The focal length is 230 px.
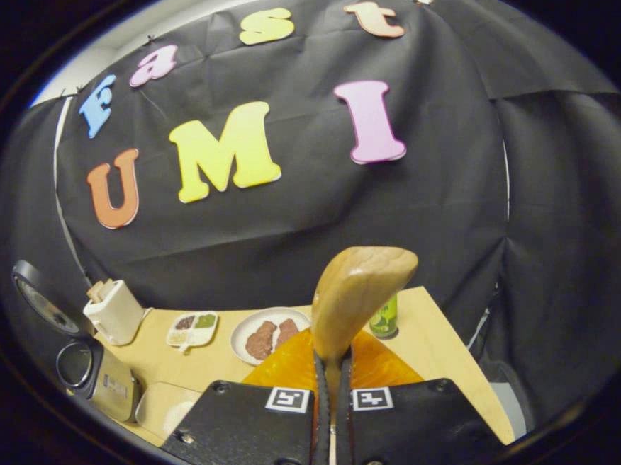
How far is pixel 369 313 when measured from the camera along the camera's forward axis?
8.7 centimetres

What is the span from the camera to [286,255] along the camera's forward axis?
0.724 metres

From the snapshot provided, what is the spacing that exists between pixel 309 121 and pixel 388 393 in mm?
714

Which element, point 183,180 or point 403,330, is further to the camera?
point 183,180

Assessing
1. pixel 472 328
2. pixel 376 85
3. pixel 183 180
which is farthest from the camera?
pixel 472 328

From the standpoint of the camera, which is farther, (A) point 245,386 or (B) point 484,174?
(B) point 484,174

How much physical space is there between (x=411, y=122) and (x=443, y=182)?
240mm

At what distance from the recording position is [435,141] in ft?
1.911

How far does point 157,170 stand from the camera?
0.629 meters

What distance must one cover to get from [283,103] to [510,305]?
1168 millimetres

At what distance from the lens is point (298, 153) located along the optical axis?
641 mm

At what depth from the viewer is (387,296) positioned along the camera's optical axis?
82 mm

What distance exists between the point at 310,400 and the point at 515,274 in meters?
0.895

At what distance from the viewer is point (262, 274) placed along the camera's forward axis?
74.3 centimetres

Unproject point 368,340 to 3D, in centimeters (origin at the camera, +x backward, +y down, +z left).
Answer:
(-11.5, 7.1, -3.3)

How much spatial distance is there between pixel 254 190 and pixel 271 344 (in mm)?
495

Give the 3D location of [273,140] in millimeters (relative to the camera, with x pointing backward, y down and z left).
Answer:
(-636, -318, 118)

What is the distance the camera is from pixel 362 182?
64.8cm

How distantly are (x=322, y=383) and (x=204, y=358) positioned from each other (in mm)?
521

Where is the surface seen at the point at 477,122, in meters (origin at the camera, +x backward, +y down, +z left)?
(-0.524, -0.433, -0.553)

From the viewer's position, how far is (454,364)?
0.914 feet

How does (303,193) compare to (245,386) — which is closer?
(245,386)

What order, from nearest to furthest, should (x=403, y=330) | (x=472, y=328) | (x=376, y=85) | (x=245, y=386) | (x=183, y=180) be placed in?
1. (x=245, y=386)
2. (x=403, y=330)
3. (x=376, y=85)
4. (x=183, y=180)
5. (x=472, y=328)
